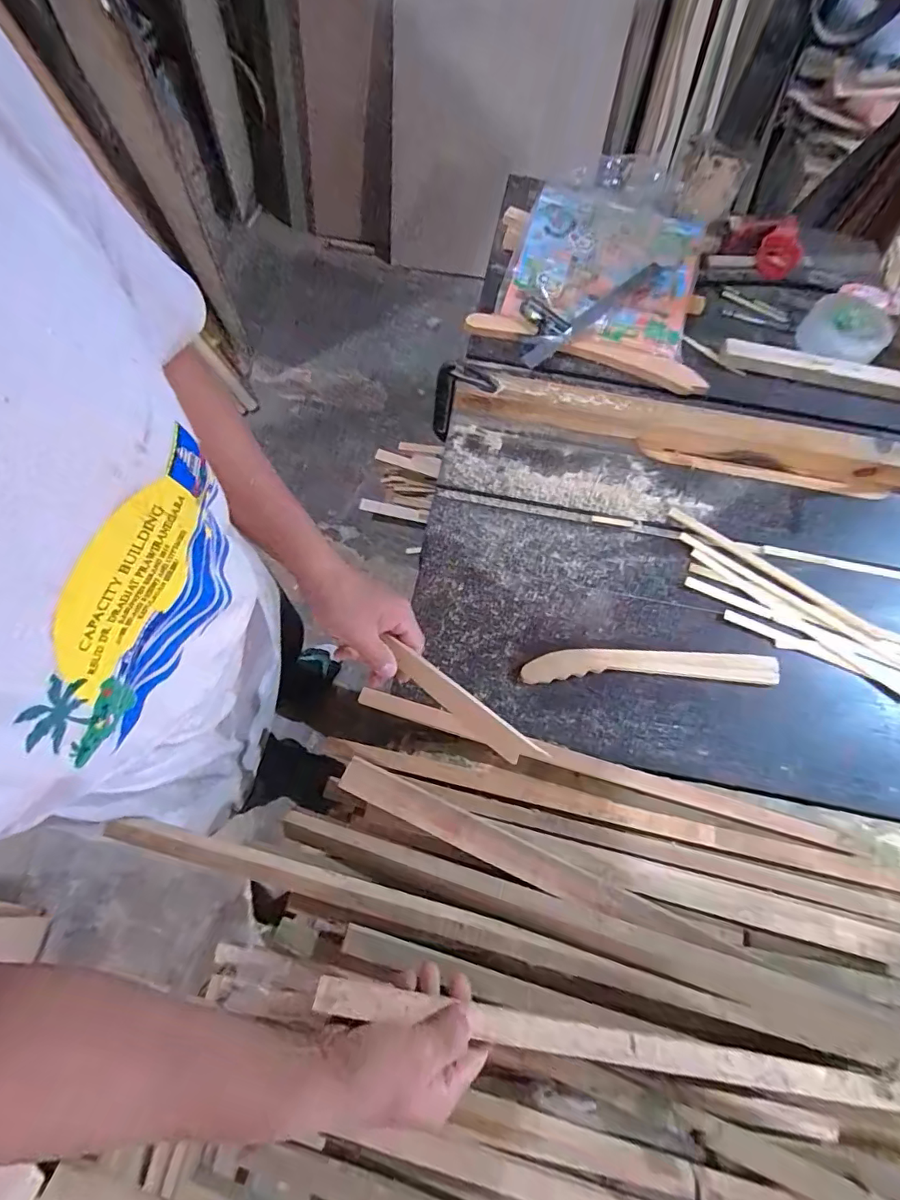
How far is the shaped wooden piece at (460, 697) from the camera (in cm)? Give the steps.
Edges: (383, 637), (541, 759)
Actual size ~ 19.9 cm
Size in pixels = sqrt((541 - 383)**2 + (759 - 637)**2) = 200 px
Focal length ~ 500 px
Distance = focal length * actual size / size in pixels = 500 * 19.9 / 200 = 49.8 cm
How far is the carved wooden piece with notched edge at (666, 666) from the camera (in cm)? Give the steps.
Edges: (522, 666), (780, 669)
Actual size ~ 31.7 cm
Size in pixels = sqrt((780 - 522)**2 + (669 - 666)**2) = 258 px
Distance = focal length * actual size / size in pixels = 500 * 31.7 / 258 = 61.4 cm
